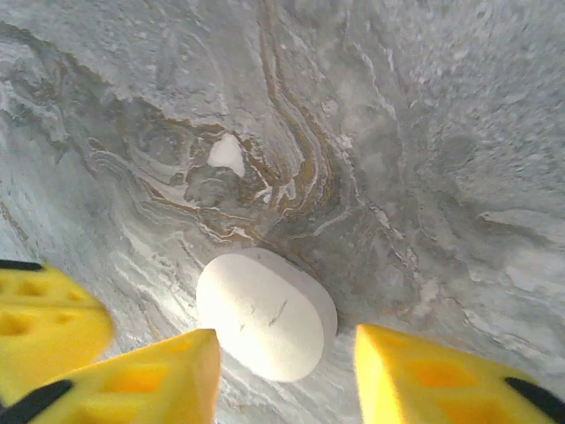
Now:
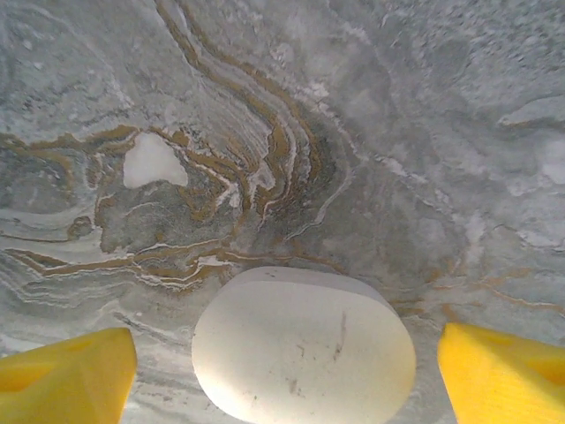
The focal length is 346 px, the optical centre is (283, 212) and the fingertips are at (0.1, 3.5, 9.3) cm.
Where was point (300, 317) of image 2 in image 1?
[259, 290]
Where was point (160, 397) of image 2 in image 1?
[186, 302]
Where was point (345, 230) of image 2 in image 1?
[331, 249]
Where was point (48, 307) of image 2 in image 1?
[147, 220]
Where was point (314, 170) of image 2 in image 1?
[324, 197]
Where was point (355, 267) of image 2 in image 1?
[329, 277]
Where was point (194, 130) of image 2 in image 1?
[258, 142]
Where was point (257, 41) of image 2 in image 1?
[315, 94]
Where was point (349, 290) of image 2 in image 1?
[298, 288]
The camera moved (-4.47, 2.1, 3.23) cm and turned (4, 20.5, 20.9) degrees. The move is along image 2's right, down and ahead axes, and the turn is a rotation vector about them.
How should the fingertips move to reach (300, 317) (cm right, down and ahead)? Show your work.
Match in image 1: (259, 290)
Lens distortion: small
With the camera's turn undone = (259, 290) rotated by (-4, -20.5, -20.9) degrees = (166, 350)
Shift in x = 166 - 300 = -134 px
Pixels from centre = 166 - 283 = -117 px
Depth = (focal length * move right - pixels from centre * move ahead) / shift = (346 * (-4.47) - (-117) * 3.23) / (-134) = (-1546.62 - (-377.91)) / (-134) = -1168.71 / (-134) = 8.7 cm
Right of the camera = (x - centre x) * depth / focal length = (300 - 283) * 8.7 / 346 = 0.4 cm
Down from the camera = (y - centre y) * depth / focal length = (317 - 212) * 8.7 / 346 = 2.6 cm
Offset = (right, down, depth) - fingertips = (0.4, 2.6, 8.7) - (0.1, 3.5, 9.3) = (0.3, -0.9, -0.6) cm
Between the fingers? maybe
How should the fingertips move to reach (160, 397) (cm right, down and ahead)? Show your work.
Match in image 1: (186, 302)
Lens distortion: small
With the camera's turn undone = (186, 302) rotated by (-4, -20.5, -20.9) degrees = (84, 406)
Shift in x = 84 - 160 = -76 px
Pixels from centre = 84 - 283 = -199 px
Depth = (focal length * move right - pixels from centre * move ahead) / shift = (346 * (-4.47) - (-199) * 3.23) / (-76) = (-1546.62 - (-642.77)) / (-76) = -903.85 / (-76) = 11.9 cm
Right of the camera = (x - centre x) * depth / focal length = (160 - 283) * 11.9 / 346 = -4.2 cm
Down from the camera = (y - centre y) * depth / focal length = (397 - 212) * 11.9 / 346 = 6.4 cm
Offset = (right, down, depth) - fingertips = (-4.2, 6.4, 11.9) - (0.1, 3.5, 9.3) = (-4.3, 2.9, 2.6) cm
Between the fingers? no
